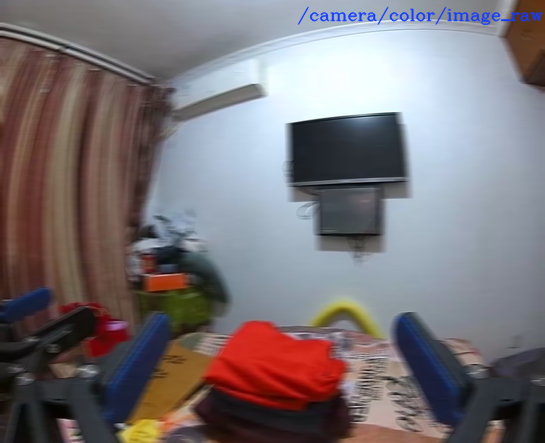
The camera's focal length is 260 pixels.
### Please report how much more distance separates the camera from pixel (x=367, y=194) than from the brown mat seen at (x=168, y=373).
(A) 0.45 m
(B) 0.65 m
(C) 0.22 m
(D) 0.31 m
(B) 0.65 m

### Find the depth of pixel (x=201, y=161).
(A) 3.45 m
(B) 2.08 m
(B) 2.08 m

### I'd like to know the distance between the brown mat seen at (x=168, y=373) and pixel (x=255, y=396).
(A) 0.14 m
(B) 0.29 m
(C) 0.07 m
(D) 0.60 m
(D) 0.60 m

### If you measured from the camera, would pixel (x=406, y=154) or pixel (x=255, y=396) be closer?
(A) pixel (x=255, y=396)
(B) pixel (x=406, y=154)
(A) pixel (x=255, y=396)

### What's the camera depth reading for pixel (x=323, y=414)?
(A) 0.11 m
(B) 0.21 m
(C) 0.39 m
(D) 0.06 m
(C) 0.39 m

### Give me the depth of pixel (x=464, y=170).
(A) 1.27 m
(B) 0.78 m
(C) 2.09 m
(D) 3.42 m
(A) 1.27 m

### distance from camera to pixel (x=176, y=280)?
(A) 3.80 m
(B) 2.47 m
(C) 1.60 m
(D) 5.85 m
(C) 1.60 m

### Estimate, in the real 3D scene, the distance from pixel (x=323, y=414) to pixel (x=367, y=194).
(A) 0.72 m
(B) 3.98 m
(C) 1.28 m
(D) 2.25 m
(C) 1.28 m

